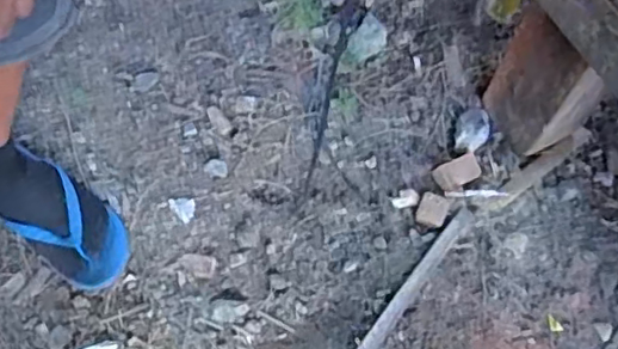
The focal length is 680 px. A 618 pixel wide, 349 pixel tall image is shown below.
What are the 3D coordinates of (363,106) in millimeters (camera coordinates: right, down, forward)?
(80, -95, 1037)

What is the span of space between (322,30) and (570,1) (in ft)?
1.42

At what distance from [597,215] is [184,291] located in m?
0.60

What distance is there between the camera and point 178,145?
972 mm

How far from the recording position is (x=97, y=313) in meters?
0.84

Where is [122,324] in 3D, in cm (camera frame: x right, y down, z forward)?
(-23.7, 19.1, 83.5)

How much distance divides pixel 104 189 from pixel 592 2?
24.80 inches

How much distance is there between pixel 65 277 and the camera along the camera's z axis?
856 mm

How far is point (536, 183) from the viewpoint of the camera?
3.255 feet

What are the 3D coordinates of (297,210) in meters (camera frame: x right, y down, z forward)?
(-0.017, 0.054, 0.945)

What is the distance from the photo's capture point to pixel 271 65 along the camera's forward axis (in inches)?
41.52

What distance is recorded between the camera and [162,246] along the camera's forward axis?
0.90 metres

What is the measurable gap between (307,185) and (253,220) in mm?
94

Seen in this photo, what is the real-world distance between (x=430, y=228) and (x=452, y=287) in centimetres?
8.9

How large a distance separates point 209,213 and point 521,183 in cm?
44.6

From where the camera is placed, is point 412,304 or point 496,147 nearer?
point 412,304

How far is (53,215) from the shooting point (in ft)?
2.80

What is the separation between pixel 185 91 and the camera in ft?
3.32

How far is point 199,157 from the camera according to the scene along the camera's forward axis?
96.5 cm
